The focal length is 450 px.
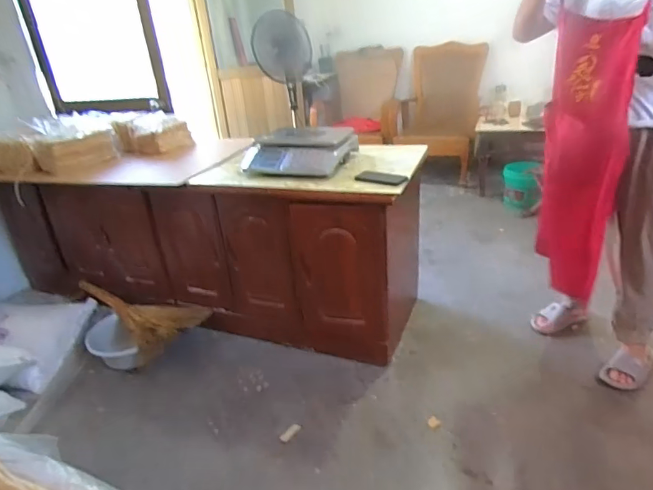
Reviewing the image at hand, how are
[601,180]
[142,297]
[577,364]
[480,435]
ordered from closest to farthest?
[601,180] → [480,435] → [577,364] → [142,297]

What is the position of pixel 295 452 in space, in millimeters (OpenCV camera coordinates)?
(-94, 633, 1386)

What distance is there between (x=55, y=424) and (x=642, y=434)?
70.34 inches

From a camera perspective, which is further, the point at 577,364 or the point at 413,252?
the point at 413,252

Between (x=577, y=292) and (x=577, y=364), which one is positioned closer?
(x=577, y=292)

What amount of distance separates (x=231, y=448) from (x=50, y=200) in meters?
1.335

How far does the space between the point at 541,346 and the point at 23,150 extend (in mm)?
2203

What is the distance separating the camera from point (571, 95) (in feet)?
4.168

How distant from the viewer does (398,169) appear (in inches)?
63.84

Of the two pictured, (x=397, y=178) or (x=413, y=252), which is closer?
(x=397, y=178)

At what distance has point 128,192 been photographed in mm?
1882

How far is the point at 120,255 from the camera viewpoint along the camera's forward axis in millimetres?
1977

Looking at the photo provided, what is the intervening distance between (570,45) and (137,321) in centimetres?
173.9

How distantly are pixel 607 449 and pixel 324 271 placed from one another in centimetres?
100.2

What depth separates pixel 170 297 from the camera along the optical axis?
6.377 ft

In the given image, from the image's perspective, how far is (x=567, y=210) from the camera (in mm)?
1284

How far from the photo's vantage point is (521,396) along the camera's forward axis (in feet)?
4.952

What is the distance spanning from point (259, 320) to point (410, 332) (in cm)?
63.4

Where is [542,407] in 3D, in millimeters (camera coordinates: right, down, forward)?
(691, 522, 1453)

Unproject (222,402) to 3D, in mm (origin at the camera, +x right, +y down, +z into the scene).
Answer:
(-362, 550, 1579)

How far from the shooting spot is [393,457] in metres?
1.356

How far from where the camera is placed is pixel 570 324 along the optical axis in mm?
1783

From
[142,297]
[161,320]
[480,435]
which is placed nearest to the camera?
[480,435]
